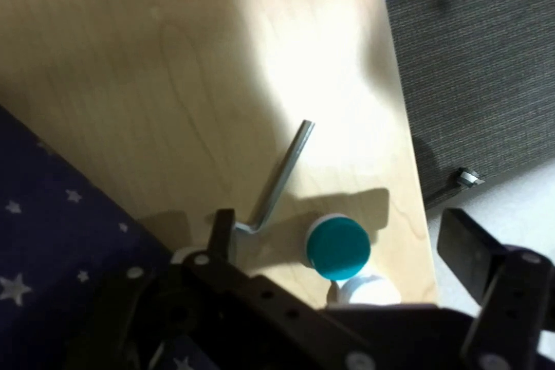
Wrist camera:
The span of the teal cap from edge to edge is 3.2 cm.
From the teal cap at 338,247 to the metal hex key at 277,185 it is 4.1 cm.
